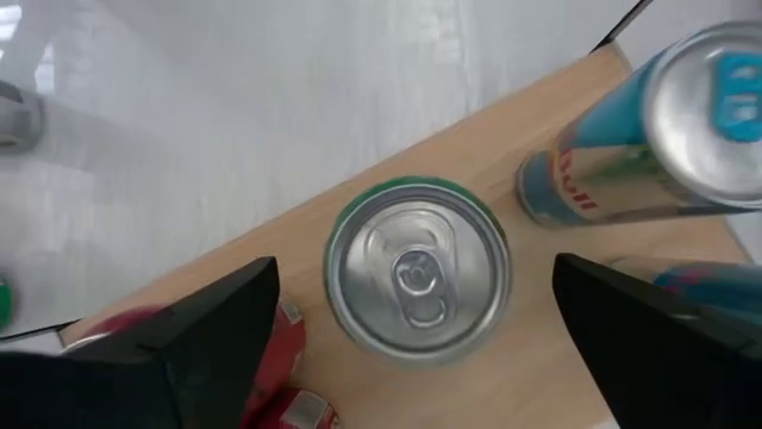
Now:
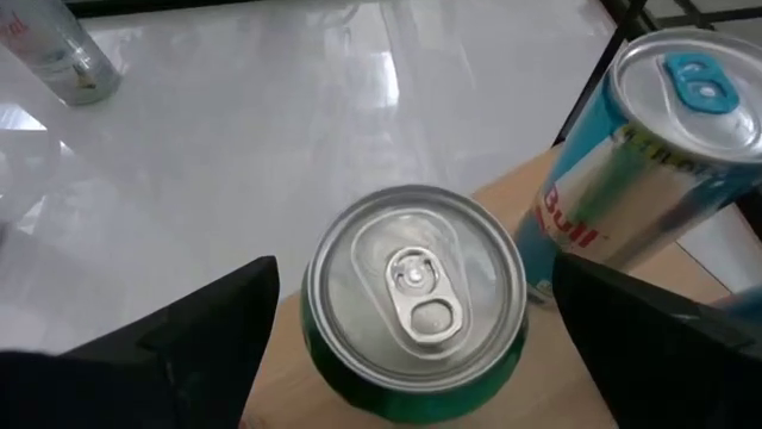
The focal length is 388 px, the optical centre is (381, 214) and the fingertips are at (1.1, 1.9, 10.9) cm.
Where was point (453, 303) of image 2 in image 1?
[445, 300]
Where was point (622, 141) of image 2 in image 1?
[635, 155]
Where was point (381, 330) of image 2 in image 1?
[384, 311]
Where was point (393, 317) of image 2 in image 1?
[394, 305]
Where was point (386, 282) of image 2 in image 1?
[392, 274]
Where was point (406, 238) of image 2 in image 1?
[413, 235]
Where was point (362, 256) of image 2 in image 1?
[373, 247]
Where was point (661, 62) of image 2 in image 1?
[716, 60]
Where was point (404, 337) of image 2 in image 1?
[402, 320]
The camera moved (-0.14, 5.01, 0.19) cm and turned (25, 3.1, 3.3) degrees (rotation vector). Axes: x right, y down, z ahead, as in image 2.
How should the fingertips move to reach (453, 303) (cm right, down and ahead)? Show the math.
In image 1: (445, 300)
Lens distortion: small
Without the rotation = (445, 300) rotated by (-25, -3.1, -3.3) degrees = (447, 505)
Disparity in y = 505 - 303 = 202 px
Pixels from centre = 505 - 214 = 291 px
Depth = (focal length * move down - pixels from centre * move ahead) / disparity = (388 * 5.01 - 291 * 0.19) / 202 = (1943.88 - 55.29) / 202 = 1888.59 / 202 = 9.3 cm
Right of the camera = (x - centre x) * depth / focal length = (453 - 381) * 9.3 / 388 = 1.7 cm
Down from the camera = (y - centre y) * depth / focal length = (303 - 214) * 9.3 / 388 = 2.1 cm
From the fingertips = (right, down, depth) - fingertips = (1.7, 2.1, 9.3) - (1.1, 1.9, 10.9) = (0.6, 0.2, -1.6) cm
Would closing now pinch that exact spot? yes
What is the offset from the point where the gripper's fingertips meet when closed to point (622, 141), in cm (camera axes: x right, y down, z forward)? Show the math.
In image 1: (635, 155)
Lens distortion: small
Without the rotation = (635, 155) rotated by (-25, -3.1, -3.3) degrees = (612, 313)
Disparity in y = 313 - 141 = 172 px
Pixels from centre = 313 - 214 = 99 px
Depth = (focal length * move down - pixels from centre * move ahead) / disparity = (388 * 5.01 - 99 * 0.19) / 172 = (1943.88 - 18.81) / 172 = 1925.07 / 172 = 11.2 cm
Right of the camera = (x - centre x) * depth / focal length = (622 - 381) * 11.2 / 388 = 7.0 cm
Down from the camera = (y - centre y) * depth / focal length = (141 - 214) * 11.2 / 388 = -2.1 cm
From the fingertips = (right, down, depth) - fingertips = (7.0, -2.1, 11.2) - (1.1, 1.9, 10.9) = (5.9, -4.0, 0.3) cm
Would closing now pinch that exact spot? no
